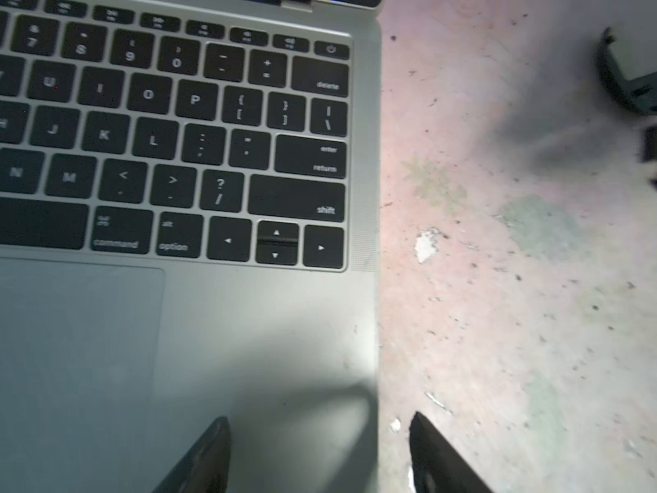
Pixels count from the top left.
> Which of pixel 521,293 and pixel 369,444 is at the front, depth-wise?
Options: pixel 521,293 | pixel 369,444
pixel 369,444
> At what distance from the camera does pixel 238,463 appear?
Options: 13.4cm | 6.4cm | 9.2cm
9.2cm
> Less than 5cm from the camera: is that where pixel 171,150 is?
Options: Yes | No
No
> What's the z-distance of pixel 311,146 from the camera?
Options: 19.7cm | 12.5cm
12.5cm
> camera to pixel 583,395 distance pls
Options: 9.0cm | 12.7cm | 6.3cm
12.7cm
